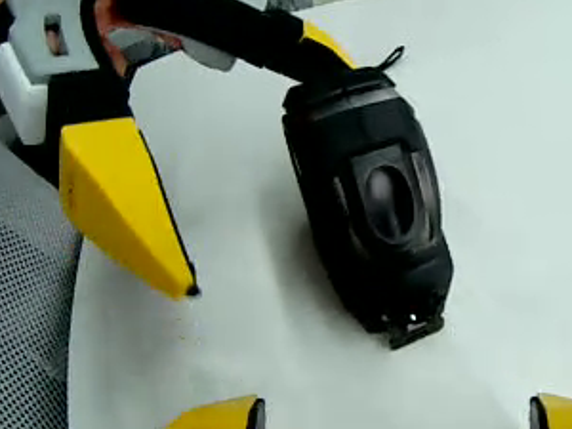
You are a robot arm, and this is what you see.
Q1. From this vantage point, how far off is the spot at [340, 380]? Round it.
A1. 15 centimetres.

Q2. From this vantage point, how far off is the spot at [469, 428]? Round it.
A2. 12 centimetres.

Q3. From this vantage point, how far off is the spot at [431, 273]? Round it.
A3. 13 centimetres.

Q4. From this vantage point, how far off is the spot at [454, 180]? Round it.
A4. 21 centimetres.

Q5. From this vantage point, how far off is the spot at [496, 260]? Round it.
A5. 16 centimetres.

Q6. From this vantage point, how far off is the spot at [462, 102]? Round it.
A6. 26 centimetres.

